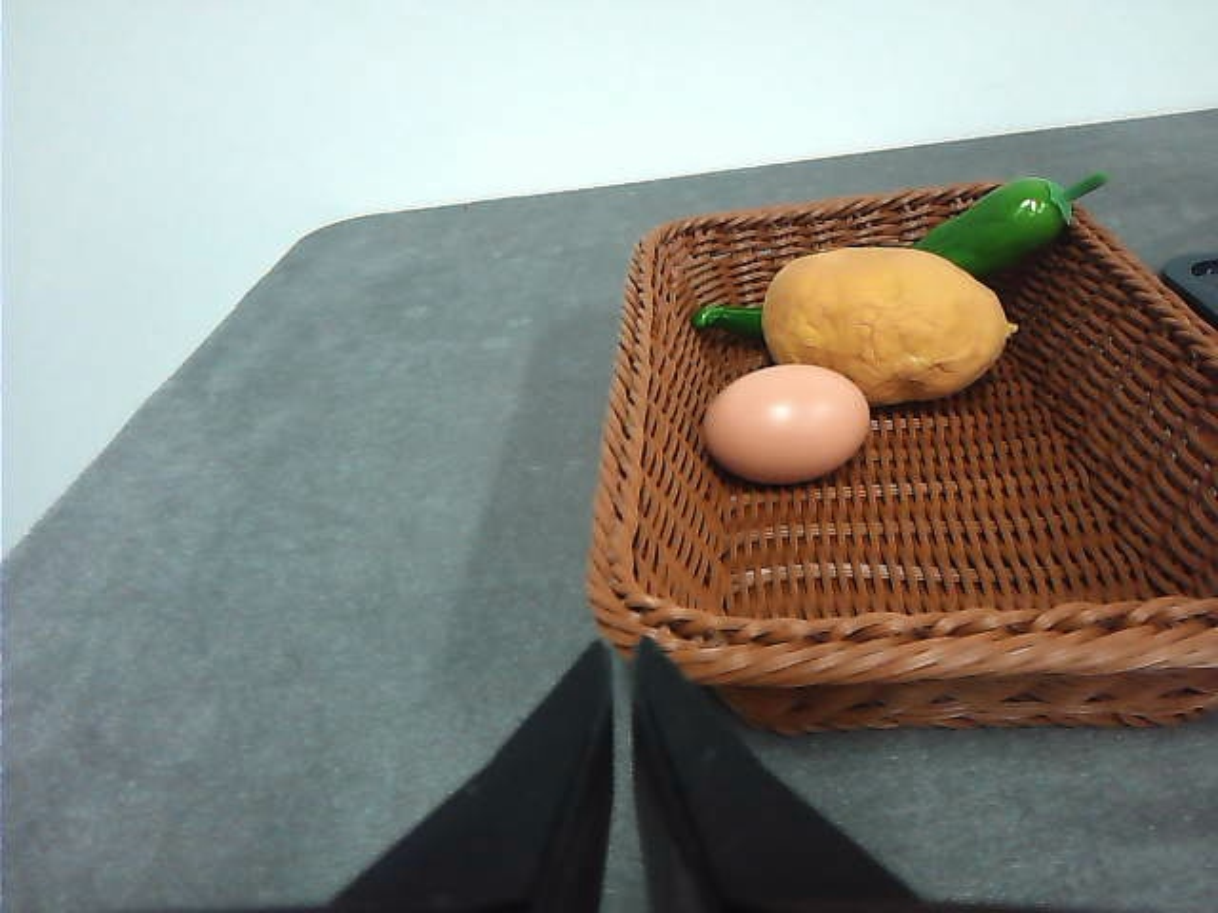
the pale pink-orange fruit at (785, 421) real width	43 millimeters
true distance the green pepper at (994, 227) to the orange round fruit at (889, 320)	85 millimeters
farther from viewpoint the green pepper vs the wicker basket	The green pepper
estimated 3D distance, the pale pink-orange fruit at (785, 421) to the wicker basket at (667, 552)	75 millimeters
